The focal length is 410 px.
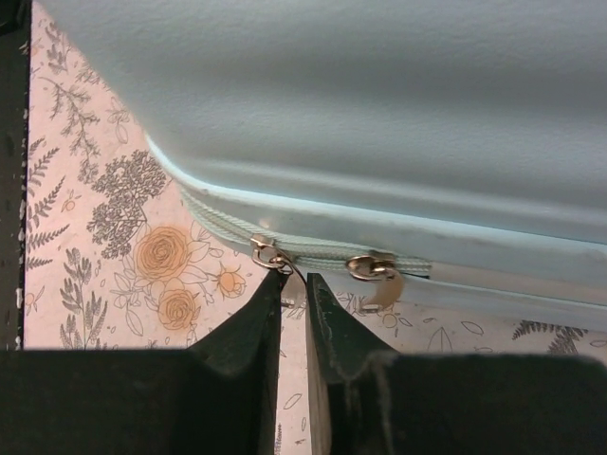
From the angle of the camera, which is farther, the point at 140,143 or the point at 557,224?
the point at 140,143

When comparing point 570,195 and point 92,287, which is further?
point 92,287

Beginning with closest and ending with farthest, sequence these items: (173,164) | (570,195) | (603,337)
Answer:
1. (570,195)
2. (173,164)
3. (603,337)

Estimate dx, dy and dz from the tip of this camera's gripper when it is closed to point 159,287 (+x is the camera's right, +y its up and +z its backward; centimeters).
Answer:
(-9.3, -2.0, -12.3)

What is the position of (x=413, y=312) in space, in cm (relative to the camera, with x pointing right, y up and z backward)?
(6.4, -5.0, -24.1)

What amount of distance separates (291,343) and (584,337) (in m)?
0.162

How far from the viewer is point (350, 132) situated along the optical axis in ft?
0.279

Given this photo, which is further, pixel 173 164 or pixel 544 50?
pixel 173 164

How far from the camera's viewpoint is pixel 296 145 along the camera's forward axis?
9.3 centimetres

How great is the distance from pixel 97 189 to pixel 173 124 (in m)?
0.247

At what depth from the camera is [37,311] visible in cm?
28.1

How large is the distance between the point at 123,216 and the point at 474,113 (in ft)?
0.899

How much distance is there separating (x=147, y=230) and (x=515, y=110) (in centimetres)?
26.3

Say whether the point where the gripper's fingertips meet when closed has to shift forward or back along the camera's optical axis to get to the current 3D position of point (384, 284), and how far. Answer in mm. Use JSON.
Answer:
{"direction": "back", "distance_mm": 20}

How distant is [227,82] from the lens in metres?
0.079

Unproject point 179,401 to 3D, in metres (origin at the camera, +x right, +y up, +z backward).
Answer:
(-0.011, -0.015, -0.036)

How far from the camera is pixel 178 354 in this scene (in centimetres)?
3.6

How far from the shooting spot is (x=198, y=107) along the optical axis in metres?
0.088

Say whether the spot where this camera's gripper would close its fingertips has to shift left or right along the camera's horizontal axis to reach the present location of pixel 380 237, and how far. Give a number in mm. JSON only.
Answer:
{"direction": "right", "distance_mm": 25}

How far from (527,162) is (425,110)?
0.025 m

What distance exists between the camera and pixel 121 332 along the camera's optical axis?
266 mm

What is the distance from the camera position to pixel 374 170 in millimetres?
95

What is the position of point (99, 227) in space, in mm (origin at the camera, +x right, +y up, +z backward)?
(-149, 0, -296)

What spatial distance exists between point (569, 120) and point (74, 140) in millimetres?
348

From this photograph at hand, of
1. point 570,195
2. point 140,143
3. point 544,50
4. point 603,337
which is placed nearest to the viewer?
point 544,50

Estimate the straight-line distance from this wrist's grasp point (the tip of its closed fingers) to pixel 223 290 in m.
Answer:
0.127

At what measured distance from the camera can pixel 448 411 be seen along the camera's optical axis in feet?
0.102
